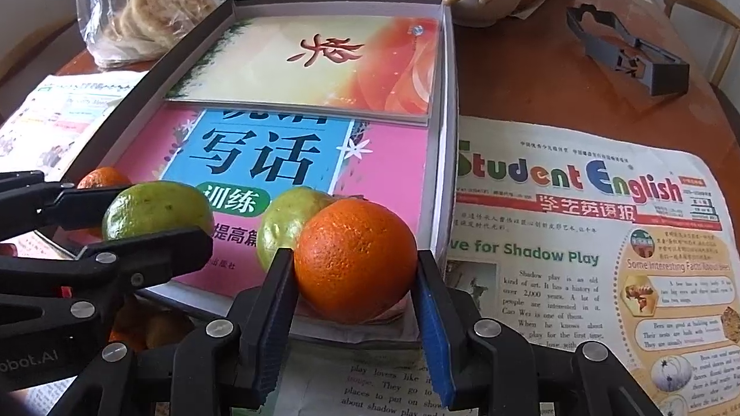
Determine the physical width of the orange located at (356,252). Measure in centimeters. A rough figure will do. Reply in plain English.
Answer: Measured across, the orange located at (356,252) comes to 4 cm.
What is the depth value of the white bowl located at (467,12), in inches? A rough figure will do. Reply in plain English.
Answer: Relative to the camera, the white bowl located at (467,12) sits at a depth of 12 in.
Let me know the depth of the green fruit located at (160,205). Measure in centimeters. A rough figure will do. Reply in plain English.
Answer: Measured from the camera, the green fruit located at (160,205) is 13 cm away.
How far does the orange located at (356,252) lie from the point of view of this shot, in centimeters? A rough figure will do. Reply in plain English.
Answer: Relative to the camera, the orange located at (356,252) sits at a depth of 10 cm.
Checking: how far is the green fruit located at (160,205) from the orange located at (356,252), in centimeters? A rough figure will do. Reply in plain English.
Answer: Straight-line distance, the green fruit located at (160,205) to the orange located at (356,252): 9 cm.
